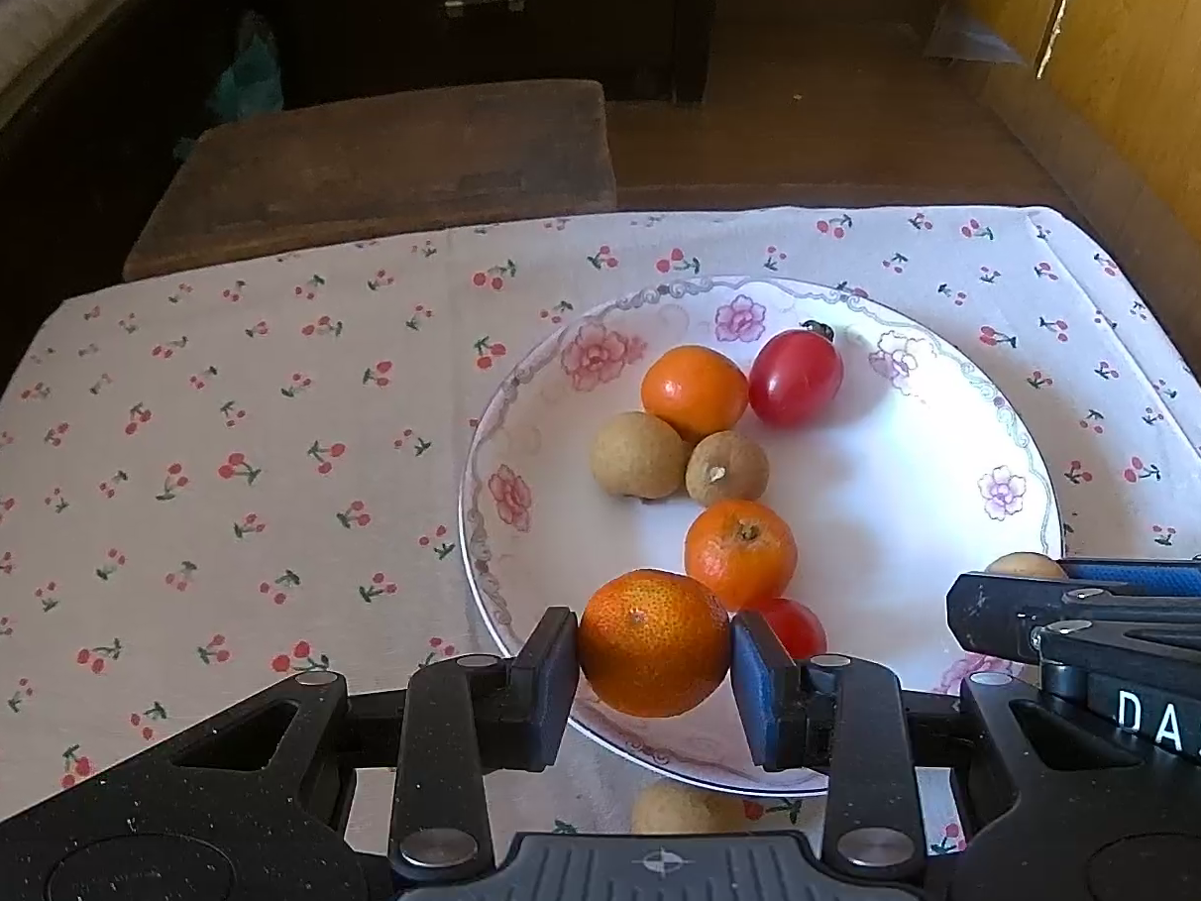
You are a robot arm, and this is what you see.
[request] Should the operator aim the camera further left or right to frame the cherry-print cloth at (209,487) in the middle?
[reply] Left
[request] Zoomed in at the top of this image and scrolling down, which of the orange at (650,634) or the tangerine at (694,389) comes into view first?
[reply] The tangerine
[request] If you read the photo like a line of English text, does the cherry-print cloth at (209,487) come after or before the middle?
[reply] Before
